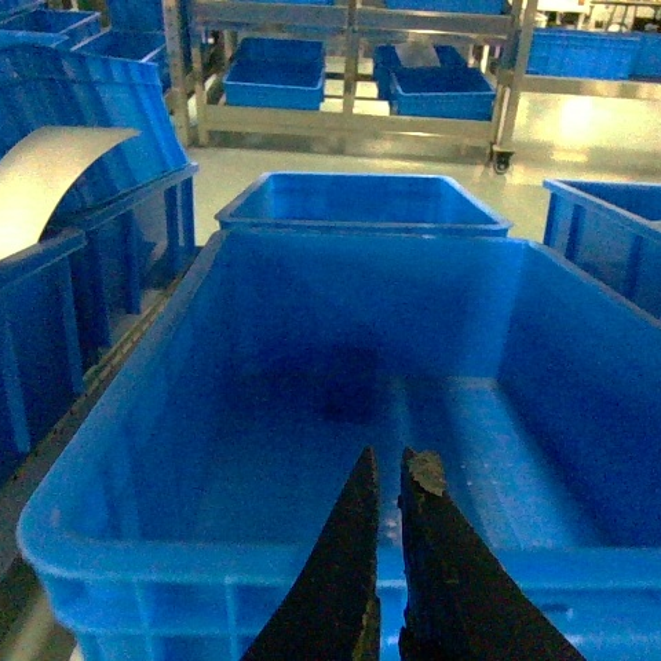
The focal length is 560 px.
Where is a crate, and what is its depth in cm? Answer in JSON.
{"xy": [285, 200], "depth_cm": 95.6}
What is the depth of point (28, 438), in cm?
43.3
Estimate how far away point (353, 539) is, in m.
0.075
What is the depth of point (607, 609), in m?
0.164
